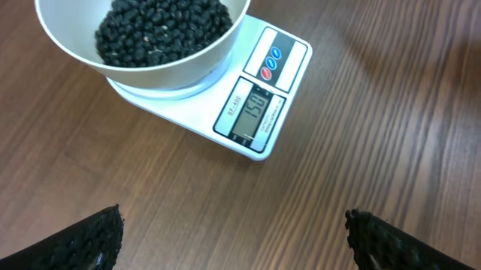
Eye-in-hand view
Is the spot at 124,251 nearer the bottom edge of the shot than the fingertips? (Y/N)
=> Y
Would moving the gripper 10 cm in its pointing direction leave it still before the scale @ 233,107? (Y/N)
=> Y
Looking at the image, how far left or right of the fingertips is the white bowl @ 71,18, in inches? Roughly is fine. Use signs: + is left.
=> 6
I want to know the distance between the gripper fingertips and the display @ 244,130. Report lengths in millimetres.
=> 156
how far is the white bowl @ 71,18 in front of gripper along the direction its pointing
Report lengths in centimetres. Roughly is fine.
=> 16
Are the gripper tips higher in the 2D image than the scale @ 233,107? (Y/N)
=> N
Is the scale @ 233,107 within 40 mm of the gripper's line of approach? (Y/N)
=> Y
